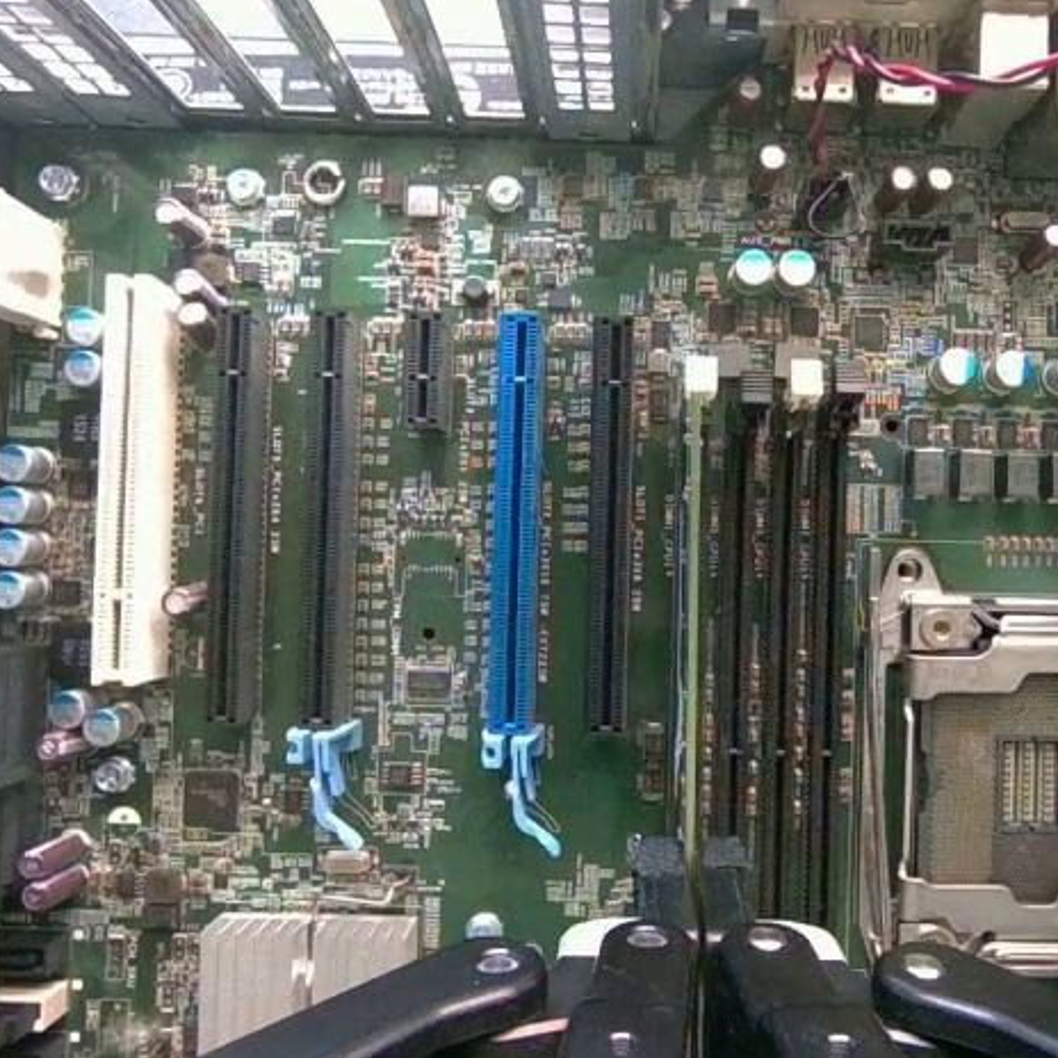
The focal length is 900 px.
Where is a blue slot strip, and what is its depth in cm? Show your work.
Position in the image: (511, 728)
Edges: (504, 313), (520, 830)
Span in pixels = sqrt((520 - 504)^2 + (830 - 313)^2) = 517 px
True span: about 11.0 cm
Depth = focal length * true span / span in pixels = 900 * 11.0 / 517 = 19.1 cm
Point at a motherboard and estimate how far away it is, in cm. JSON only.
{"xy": [516, 511], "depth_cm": 19.5}
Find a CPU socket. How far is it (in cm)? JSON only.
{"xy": [1052, 760], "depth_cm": 20.0}
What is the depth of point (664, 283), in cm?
20.3
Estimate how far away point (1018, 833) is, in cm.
19.9
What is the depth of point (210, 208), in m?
0.202
